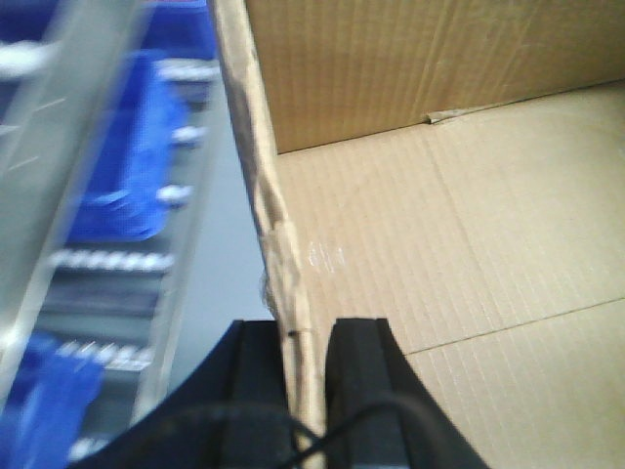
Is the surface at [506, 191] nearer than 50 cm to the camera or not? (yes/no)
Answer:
yes
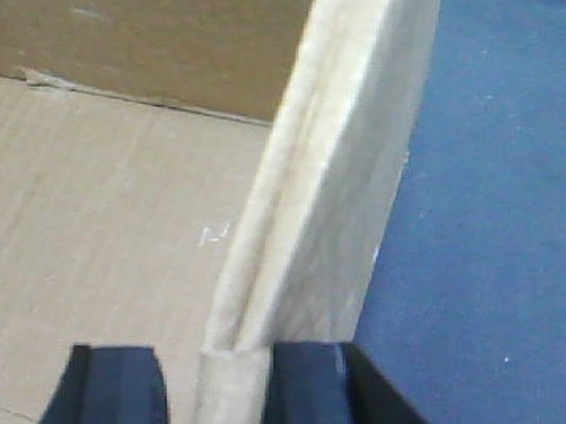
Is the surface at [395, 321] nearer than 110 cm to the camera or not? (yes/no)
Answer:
yes
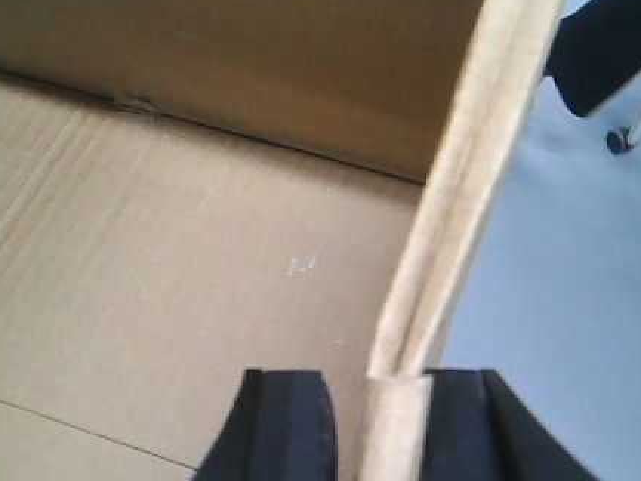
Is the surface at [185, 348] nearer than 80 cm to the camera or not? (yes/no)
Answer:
yes
